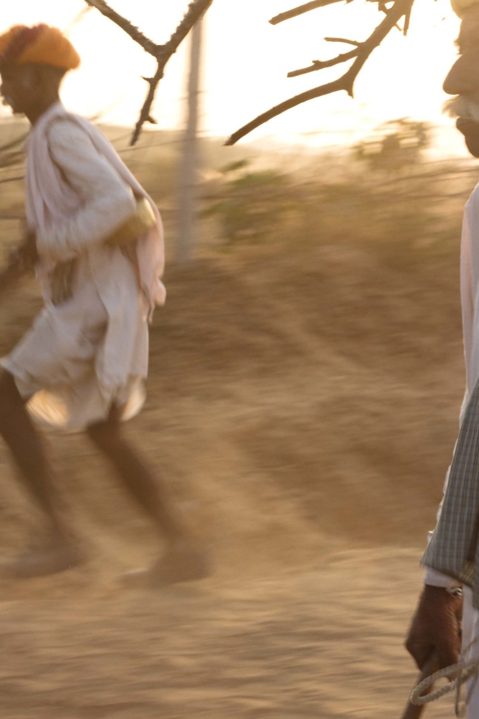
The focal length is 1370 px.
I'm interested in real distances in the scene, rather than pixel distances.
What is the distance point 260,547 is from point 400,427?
144 cm

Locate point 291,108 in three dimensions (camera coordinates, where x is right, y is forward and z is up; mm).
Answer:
(87, 2303, 425)

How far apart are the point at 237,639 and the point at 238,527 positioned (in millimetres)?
2108

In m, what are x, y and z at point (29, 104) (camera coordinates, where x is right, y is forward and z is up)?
(-0.75, 4.88, 0.91)

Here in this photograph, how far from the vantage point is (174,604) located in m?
4.91

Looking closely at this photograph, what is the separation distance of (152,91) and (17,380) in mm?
3004

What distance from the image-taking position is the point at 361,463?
7.28 metres

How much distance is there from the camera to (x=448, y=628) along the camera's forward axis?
2.47 meters

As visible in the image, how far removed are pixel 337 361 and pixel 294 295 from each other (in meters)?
0.73

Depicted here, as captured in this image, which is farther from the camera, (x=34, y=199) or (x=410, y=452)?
(x=410, y=452)

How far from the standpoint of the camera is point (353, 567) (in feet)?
18.0

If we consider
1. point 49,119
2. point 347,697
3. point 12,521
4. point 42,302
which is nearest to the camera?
point 347,697

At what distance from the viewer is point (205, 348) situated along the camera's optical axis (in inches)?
323

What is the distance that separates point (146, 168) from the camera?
9.06 m

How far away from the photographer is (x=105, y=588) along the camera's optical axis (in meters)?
5.43

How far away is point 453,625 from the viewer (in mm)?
2479

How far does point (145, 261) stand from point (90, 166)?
42 cm

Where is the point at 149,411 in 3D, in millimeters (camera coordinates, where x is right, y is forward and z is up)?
(-497, 7646, -288)

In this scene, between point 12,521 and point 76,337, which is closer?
point 76,337

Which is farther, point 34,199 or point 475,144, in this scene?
point 34,199

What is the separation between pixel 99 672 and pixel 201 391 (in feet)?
12.2

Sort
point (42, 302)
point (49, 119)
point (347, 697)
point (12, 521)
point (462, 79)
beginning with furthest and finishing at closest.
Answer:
point (42, 302) → point (12, 521) → point (49, 119) → point (347, 697) → point (462, 79)

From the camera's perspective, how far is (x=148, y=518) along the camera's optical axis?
530 cm
